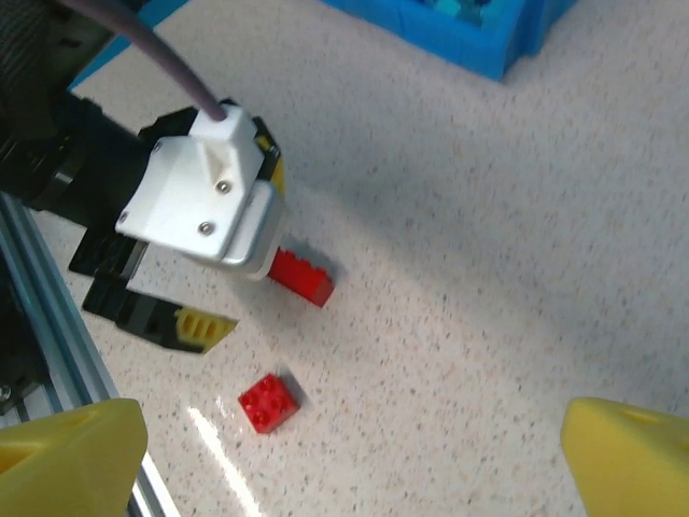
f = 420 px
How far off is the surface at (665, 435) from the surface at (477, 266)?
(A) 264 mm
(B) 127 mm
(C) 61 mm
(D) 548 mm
A
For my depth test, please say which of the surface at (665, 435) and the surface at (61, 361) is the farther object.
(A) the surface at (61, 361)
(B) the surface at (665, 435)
A
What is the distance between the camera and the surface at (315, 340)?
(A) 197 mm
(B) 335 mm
B
